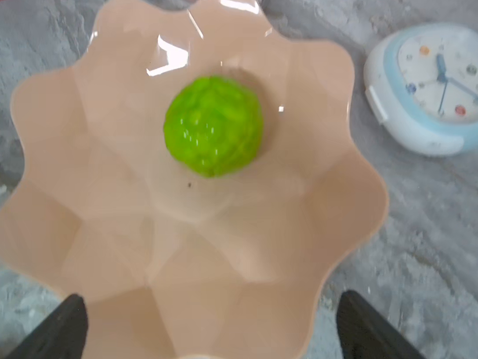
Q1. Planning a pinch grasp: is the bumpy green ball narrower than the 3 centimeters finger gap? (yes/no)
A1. No

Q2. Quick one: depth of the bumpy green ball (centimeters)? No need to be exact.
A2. 19 centimeters

